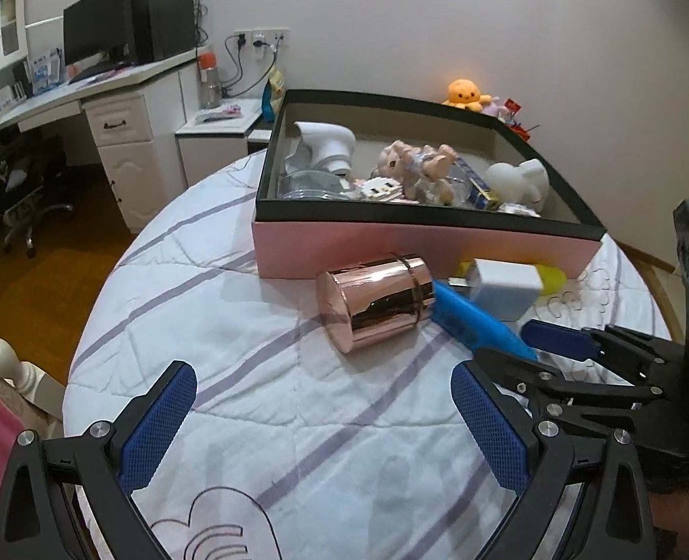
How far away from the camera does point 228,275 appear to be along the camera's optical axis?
0.616 feet

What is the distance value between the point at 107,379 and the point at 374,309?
151mm

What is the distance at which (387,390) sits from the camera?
0.152 metres

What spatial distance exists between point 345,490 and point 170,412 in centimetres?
8.4

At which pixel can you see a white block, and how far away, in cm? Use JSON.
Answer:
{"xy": [505, 288], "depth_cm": 16.8}

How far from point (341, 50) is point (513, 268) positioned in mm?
1276

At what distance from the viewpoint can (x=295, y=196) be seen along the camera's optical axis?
0.167 metres

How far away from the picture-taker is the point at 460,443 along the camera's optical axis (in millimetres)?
135

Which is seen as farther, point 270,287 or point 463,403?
point 270,287

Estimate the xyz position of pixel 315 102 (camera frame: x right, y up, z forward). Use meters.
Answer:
(-0.030, 0.204, 0.313)

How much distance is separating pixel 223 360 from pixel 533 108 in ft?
5.241

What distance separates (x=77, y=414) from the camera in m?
0.110

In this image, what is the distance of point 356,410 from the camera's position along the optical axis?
0.468 feet

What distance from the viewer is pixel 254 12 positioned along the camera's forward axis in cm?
88.1

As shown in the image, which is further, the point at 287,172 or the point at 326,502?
the point at 287,172

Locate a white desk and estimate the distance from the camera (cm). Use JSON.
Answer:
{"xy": [118, 110], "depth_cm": 71.5}

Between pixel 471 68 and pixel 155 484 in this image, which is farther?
pixel 471 68

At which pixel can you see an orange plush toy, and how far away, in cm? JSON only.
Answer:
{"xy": [469, 93], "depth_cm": 97.0}

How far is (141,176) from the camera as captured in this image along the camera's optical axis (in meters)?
0.939

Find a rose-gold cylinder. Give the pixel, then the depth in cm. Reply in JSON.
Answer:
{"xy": [378, 303], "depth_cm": 14.6}

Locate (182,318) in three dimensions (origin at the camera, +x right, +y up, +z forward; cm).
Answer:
(-9.4, -2.3, 16.2)

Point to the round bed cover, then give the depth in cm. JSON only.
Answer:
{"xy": [277, 420], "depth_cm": 13.4}
